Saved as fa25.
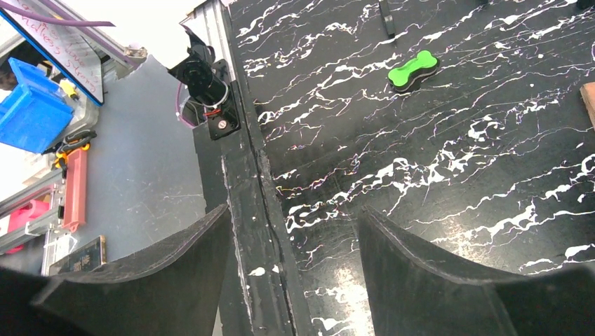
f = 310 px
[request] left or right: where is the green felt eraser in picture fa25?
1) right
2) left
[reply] 1) right
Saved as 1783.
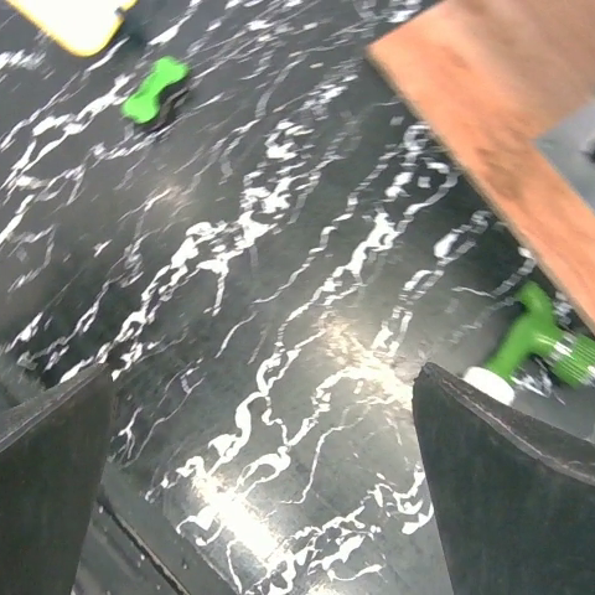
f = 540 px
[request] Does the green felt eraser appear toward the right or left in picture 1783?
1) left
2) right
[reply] 1) left
